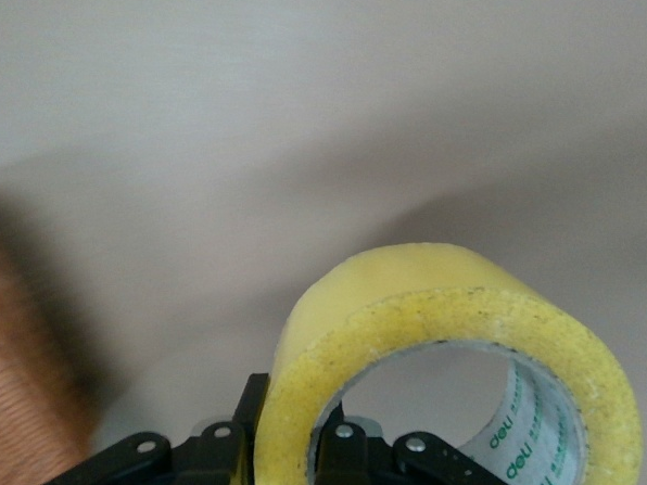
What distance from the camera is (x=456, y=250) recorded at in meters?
0.15

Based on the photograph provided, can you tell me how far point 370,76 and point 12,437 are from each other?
30.2 cm

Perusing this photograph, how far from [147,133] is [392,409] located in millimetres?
256

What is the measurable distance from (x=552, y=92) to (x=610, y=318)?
0.16 metres

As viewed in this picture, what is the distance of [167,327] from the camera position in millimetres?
290

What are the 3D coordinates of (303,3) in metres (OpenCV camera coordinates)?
(-0.011, -0.132, 0.231)

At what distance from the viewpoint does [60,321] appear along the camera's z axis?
284 millimetres

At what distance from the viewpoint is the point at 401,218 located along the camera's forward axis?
27.0cm

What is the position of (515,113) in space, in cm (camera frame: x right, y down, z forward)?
(11.5, -7.7, 25.1)

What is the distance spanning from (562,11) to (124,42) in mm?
248

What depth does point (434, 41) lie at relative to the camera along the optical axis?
0.24 meters

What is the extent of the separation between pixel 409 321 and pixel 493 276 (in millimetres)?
31

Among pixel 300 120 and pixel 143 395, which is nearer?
pixel 300 120

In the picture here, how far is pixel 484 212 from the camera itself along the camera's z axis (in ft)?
0.89

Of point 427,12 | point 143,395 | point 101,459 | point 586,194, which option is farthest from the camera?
point 143,395

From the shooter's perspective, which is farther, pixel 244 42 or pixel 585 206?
pixel 585 206

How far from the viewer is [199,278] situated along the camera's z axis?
0.28 metres

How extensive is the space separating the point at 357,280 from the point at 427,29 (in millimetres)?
172

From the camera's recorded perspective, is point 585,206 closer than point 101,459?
No

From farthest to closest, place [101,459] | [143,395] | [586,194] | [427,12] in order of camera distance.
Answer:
[143,395], [586,194], [427,12], [101,459]

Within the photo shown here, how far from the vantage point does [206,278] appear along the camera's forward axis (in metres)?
0.28

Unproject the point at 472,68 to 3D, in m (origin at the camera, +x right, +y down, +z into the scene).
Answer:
(0.087, -0.101, 0.243)

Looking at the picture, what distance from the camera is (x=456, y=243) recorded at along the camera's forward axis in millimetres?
276
